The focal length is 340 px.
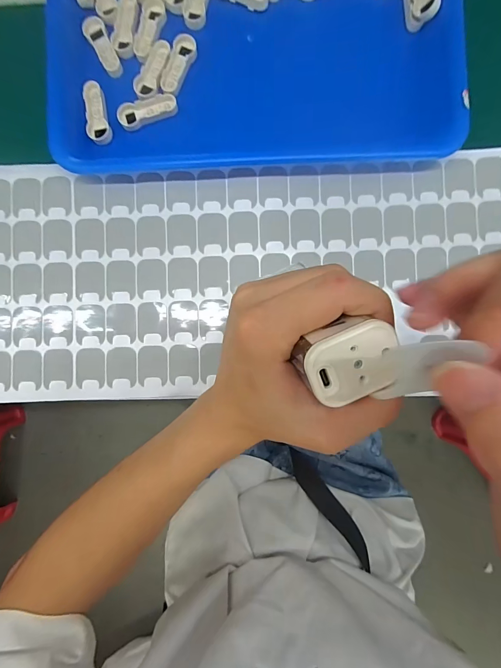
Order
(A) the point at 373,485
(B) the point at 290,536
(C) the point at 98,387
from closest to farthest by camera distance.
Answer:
(C) the point at 98,387 < (B) the point at 290,536 < (A) the point at 373,485

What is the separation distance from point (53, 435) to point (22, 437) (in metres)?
0.105

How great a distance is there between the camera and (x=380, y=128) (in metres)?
0.293

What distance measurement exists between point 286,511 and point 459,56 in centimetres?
45.2

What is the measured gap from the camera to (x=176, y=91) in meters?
0.292

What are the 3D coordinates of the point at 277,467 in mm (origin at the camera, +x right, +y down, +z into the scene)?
(35, 169, 433)

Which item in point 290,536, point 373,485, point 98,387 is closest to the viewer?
point 98,387

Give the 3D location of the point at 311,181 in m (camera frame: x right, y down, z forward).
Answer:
(0.052, -0.130, 0.290)

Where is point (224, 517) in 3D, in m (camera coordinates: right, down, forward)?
(-0.028, 0.204, 0.380)

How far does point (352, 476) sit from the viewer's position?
409mm

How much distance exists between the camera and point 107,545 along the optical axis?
0.215 meters

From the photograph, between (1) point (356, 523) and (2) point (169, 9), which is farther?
(1) point (356, 523)

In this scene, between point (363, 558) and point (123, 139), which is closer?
point (123, 139)

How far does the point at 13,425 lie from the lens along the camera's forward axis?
39.48 inches

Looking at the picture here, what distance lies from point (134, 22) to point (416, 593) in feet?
2.214

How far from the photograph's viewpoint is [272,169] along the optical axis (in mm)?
290

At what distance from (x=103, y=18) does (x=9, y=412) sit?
972 millimetres

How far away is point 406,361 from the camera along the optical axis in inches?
4.32

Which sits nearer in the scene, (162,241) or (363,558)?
(162,241)

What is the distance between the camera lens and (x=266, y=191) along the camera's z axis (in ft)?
0.951

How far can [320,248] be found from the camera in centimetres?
29.0

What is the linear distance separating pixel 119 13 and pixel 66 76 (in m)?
0.074

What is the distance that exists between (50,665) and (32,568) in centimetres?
5.5
